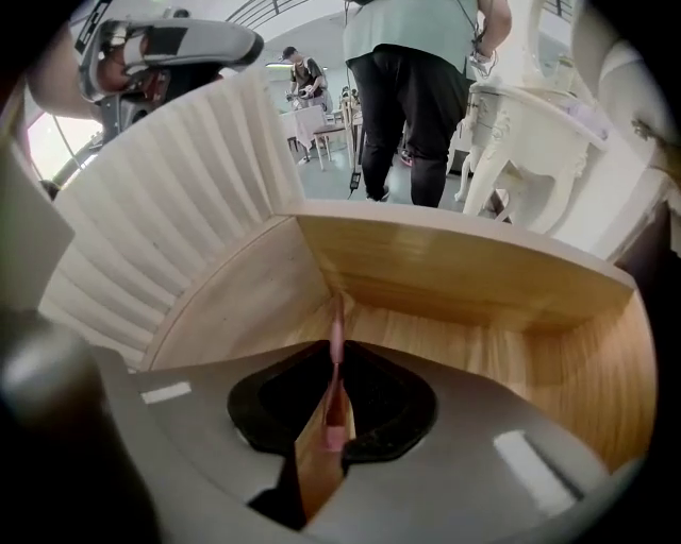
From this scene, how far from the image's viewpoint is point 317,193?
4.511 ft

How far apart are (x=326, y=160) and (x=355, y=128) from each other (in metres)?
0.610

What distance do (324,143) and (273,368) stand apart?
2.691 meters

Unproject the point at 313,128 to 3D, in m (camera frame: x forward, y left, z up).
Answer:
(1.610, 0.335, 1.725)

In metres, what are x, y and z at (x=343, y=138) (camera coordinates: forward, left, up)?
(2.276, -0.046, 2.157)

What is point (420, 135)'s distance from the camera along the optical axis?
466mm

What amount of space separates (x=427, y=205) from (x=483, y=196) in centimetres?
27.5

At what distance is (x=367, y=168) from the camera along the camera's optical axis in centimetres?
82.5

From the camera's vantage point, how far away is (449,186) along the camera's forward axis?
1152 mm

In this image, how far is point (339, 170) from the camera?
1.597 metres

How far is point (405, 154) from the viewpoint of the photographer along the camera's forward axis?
138.9cm

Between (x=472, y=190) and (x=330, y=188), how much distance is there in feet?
3.872

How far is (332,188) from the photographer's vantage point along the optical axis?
139.3 centimetres

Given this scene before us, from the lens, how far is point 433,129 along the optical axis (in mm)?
428

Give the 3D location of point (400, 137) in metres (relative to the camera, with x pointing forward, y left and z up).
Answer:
(0.651, -0.302, 0.652)

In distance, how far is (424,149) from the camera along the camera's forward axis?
0.502 m
